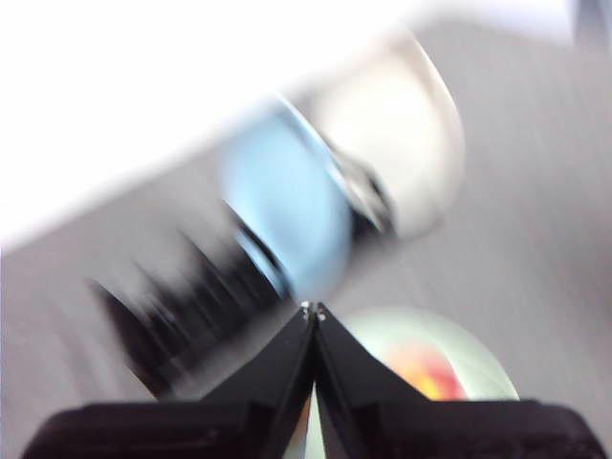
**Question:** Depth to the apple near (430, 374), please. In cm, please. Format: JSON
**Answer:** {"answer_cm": 42.4}

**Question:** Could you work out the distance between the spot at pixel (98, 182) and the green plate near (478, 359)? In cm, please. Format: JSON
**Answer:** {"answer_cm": 64.7}

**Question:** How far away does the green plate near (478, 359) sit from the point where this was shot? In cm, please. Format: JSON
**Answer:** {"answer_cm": 43.4}

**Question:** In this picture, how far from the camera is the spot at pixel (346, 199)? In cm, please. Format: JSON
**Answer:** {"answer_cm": 41.5}

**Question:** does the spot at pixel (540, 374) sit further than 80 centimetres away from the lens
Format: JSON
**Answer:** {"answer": false}

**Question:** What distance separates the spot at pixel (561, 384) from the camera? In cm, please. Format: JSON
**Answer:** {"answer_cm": 40.4}

